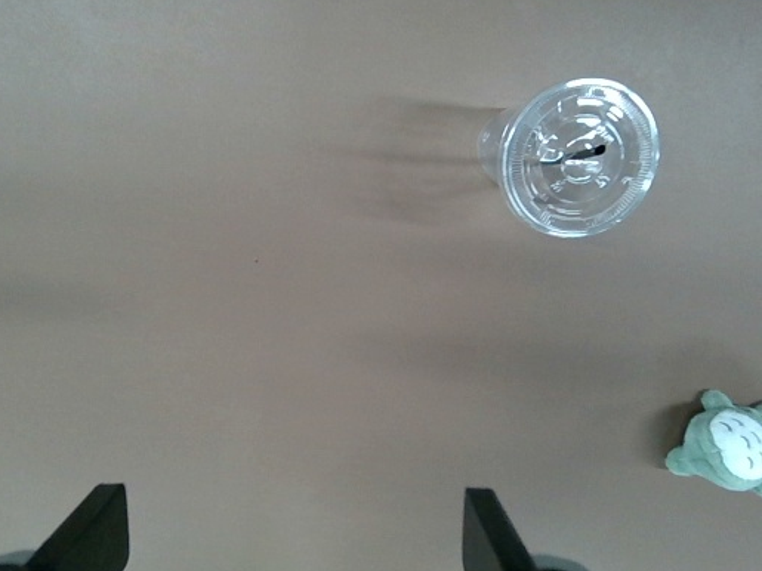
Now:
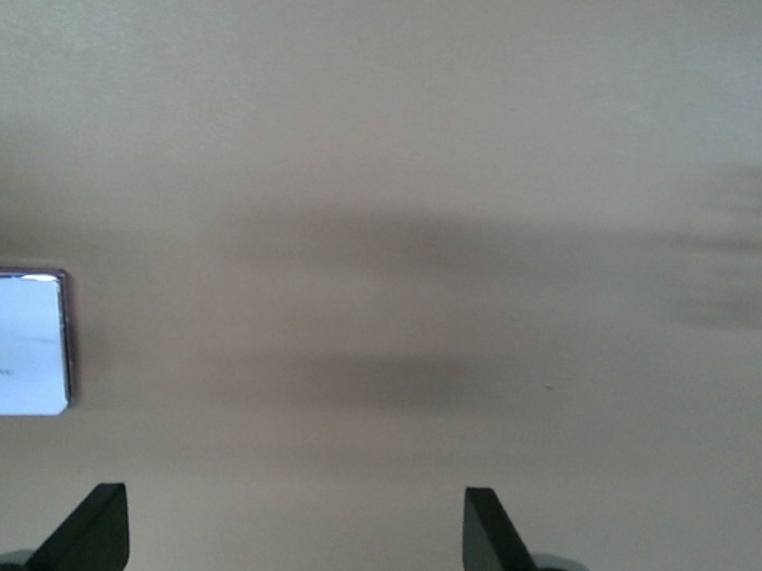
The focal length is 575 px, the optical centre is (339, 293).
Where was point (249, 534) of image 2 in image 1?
[48, 363]
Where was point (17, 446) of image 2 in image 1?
out of view
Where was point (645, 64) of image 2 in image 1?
[295, 19]
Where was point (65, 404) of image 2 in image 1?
out of view
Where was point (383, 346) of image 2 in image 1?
[128, 224]
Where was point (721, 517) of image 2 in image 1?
[410, 374]
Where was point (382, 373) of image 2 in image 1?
[129, 244]
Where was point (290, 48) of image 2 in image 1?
[39, 7]
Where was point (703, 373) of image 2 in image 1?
[376, 256]
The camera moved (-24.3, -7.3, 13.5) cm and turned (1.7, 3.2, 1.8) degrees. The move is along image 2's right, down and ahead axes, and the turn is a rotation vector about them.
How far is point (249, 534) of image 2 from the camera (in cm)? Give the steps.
Match in image 1: (48, 363)
Lens distortion: small
Corrected for the turn = (48, 363) rotated by (-1.7, -3.2, -1.8) degrees = (8, 393)
Disparity in x = 8 - 249 = -241 px
Pixels from centre = 8 - 339 = -331 px
Depth = (focal length * move right - pixels from centre * move ahead) / disparity = (575 * (-24.3) - (-331) * 13.5) / (-241) = (-13972.5 - (-4468.5)) / (-241) = -9504 / (-241) = 39.4 cm
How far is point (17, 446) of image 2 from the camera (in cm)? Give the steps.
Match in image 1: out of view, so can't triangulate
Depth by eye ~ 35.6 cm
